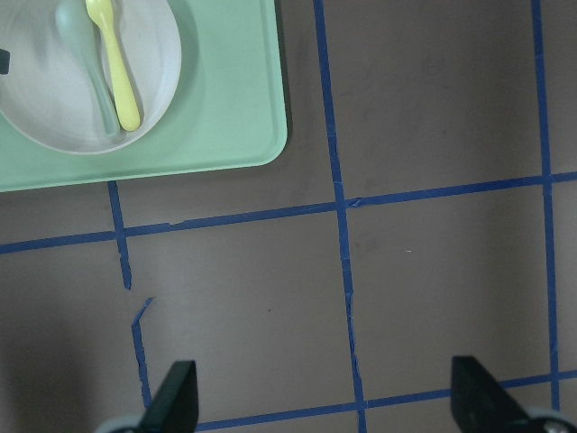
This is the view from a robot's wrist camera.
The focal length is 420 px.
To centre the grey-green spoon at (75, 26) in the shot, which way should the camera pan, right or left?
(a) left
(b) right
a
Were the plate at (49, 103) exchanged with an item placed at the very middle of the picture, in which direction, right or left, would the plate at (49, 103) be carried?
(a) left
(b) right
b
